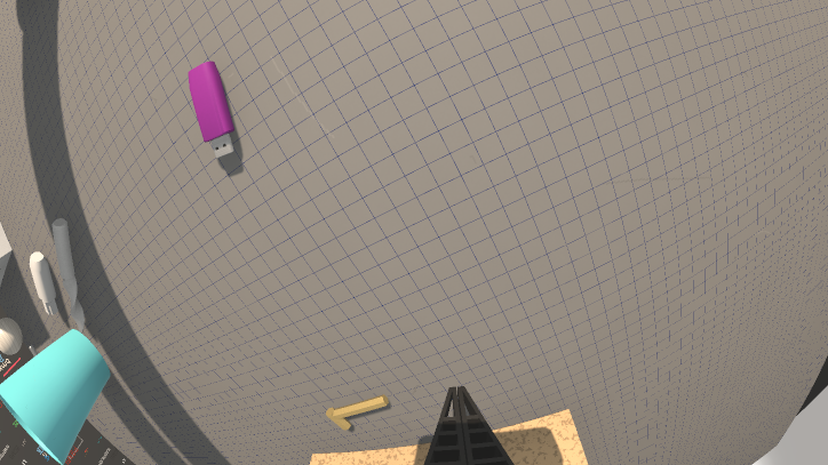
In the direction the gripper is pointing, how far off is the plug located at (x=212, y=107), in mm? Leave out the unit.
12

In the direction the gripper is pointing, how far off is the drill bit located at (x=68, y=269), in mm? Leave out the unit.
16

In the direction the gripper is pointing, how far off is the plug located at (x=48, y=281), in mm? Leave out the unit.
18

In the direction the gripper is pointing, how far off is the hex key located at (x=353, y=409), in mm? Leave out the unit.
10

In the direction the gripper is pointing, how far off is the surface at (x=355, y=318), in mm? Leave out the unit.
16

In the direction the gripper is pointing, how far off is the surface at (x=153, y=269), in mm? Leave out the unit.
20

